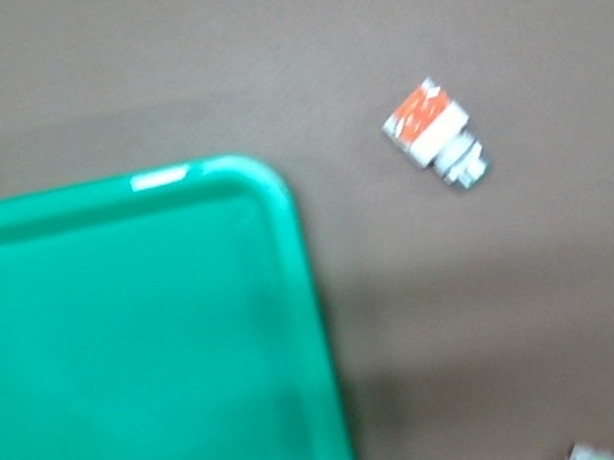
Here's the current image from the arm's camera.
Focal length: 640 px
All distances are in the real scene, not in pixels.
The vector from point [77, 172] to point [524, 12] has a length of 0.288 m.
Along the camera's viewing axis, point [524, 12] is 0.382 m out.
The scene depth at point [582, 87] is 0.382 m.
